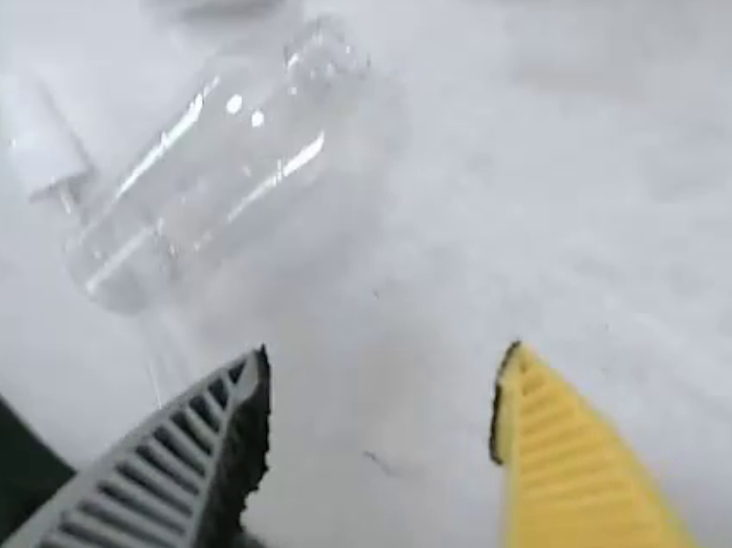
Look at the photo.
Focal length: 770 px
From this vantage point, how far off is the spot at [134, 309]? 0.297 meters.
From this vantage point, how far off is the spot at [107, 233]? 0.288 meters.
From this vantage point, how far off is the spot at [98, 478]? 0.097 meters.
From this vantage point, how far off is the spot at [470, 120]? 0.204 meters.
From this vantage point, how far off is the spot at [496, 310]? 0.221 meters.
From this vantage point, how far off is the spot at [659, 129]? 0.183 meters.
